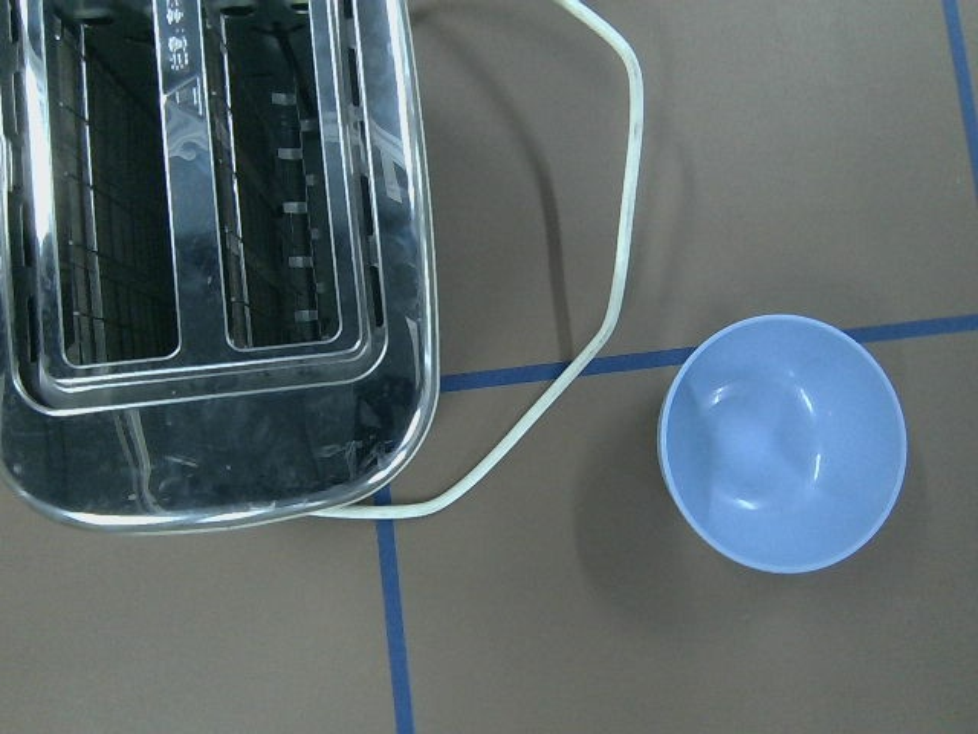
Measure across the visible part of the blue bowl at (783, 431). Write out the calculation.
Physical size ≈ 13.4 cm
Opposite edges: (696, 530), (870, 356)
Size in pixels = √((870 − 696)² + (530 − 356)²) = 246 px
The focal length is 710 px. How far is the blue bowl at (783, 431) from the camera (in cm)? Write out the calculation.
Distance = focal length × physical size ÷ size in pixels = 710 × 13.4 ÷ 246 = 38.7 cm
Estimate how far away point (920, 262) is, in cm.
44.7
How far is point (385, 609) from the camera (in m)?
0.407
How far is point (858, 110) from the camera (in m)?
0.450
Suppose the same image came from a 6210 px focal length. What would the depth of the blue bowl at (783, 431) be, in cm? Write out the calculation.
Distance = focal length × physical size ÷ size in pixels = 6210 × 13.4 ÷ 246 = 338.3 cm
